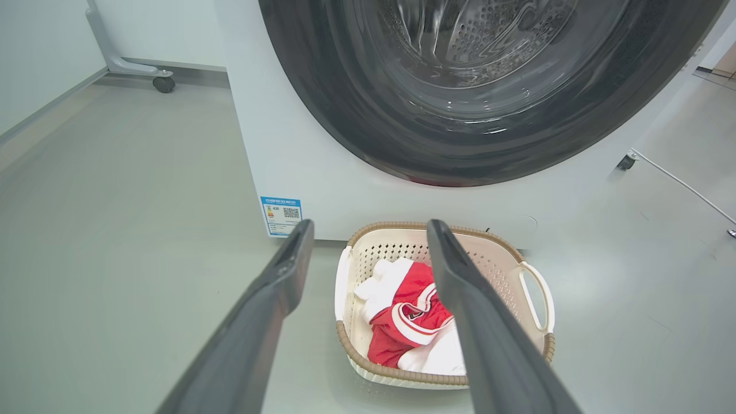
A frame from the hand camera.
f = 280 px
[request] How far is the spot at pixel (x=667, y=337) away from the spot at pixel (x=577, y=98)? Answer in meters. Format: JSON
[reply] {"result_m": 0.616}
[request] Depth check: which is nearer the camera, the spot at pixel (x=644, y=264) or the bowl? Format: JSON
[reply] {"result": null}
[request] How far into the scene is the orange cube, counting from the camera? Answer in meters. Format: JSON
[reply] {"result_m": null}
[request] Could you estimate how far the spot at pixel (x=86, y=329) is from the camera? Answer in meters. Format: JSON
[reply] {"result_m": 0.451}
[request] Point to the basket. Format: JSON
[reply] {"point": [495, 258]}
